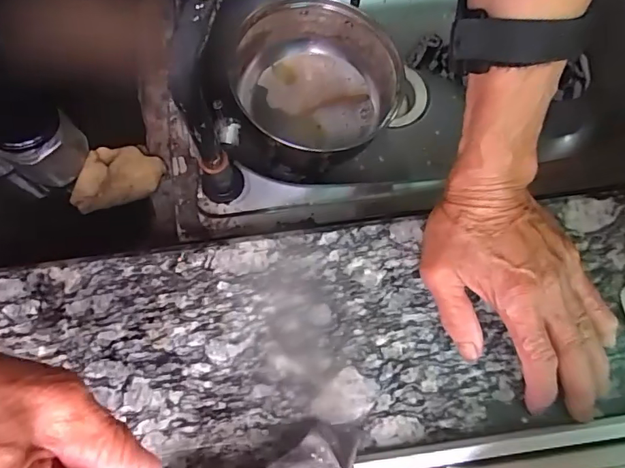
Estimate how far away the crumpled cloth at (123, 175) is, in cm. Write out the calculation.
Endpoints: (71, 191), (165, 169)
Real size: about 9.4 cm
Apparent size = sqrt((165 - 71)^2 + (191 - 169)^2) = 97 px
Focal length: about 480 px
Distance from the camera = focal length * real size / apparent size = 480 * 9.4 / 97 = 46.5 cm
